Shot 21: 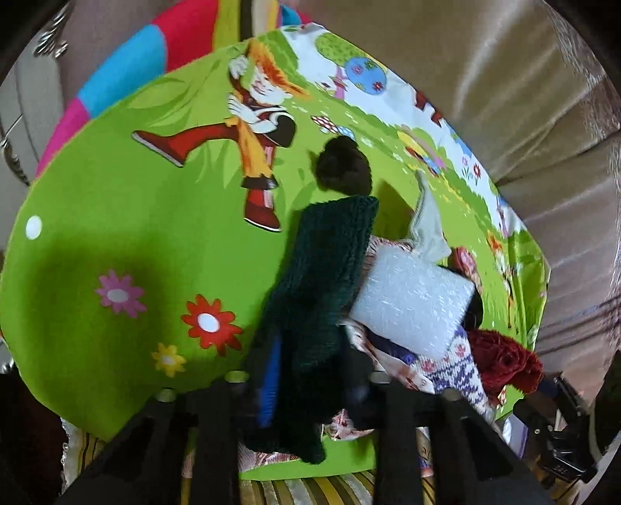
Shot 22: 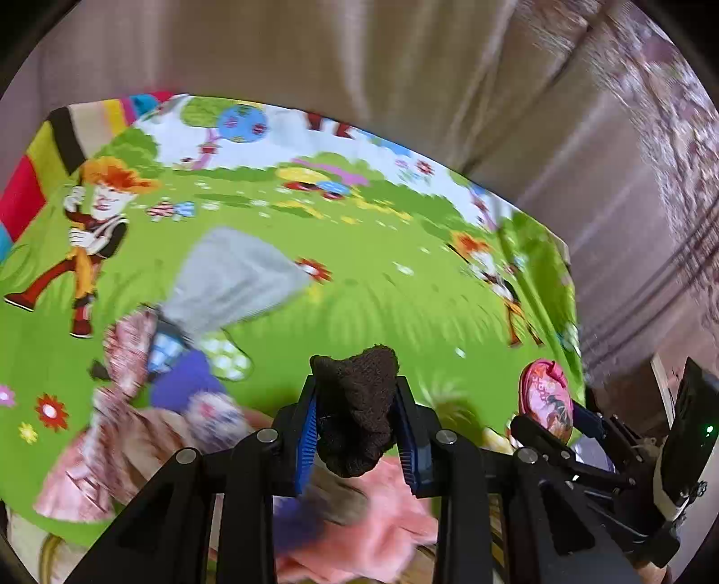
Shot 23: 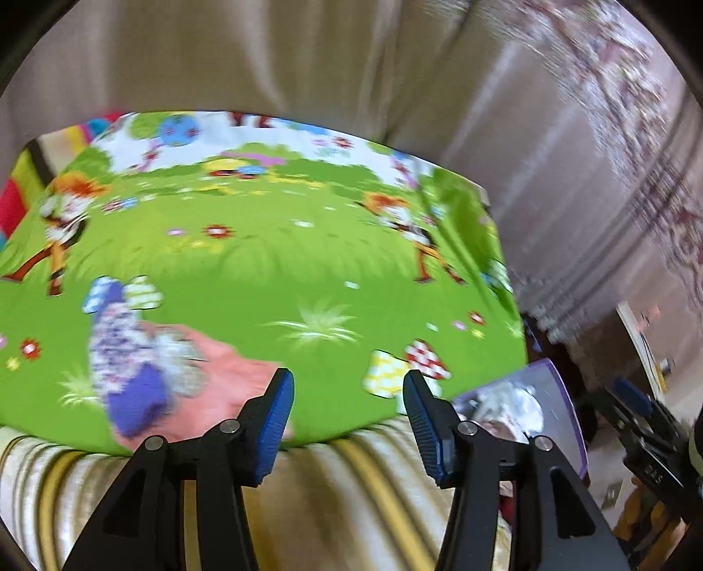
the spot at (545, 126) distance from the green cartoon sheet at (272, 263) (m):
0.767
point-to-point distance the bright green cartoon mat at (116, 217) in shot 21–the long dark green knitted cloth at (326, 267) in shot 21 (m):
0.112
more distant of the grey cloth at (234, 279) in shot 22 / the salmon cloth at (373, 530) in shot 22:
grey cloth
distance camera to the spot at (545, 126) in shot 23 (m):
0.459
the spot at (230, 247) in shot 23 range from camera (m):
0.309
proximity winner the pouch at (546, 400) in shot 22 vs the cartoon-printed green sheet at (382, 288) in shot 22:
pouch
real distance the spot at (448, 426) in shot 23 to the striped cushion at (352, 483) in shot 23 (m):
0.112
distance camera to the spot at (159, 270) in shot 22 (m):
0.212
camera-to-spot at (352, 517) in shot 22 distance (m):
0.114
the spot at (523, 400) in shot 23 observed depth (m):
0.378
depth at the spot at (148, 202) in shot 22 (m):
0.252
